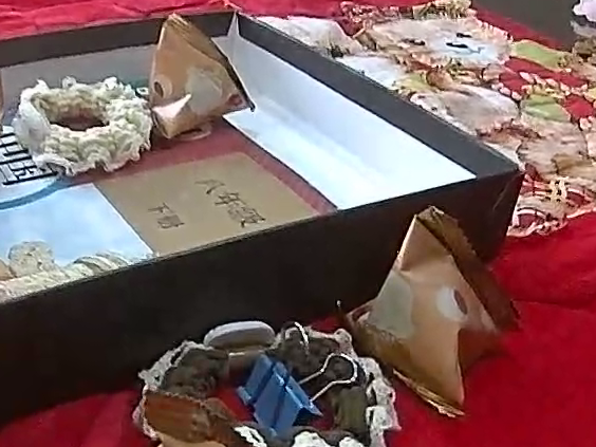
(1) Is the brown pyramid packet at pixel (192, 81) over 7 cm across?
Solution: no
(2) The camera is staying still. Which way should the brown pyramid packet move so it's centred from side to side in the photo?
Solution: right
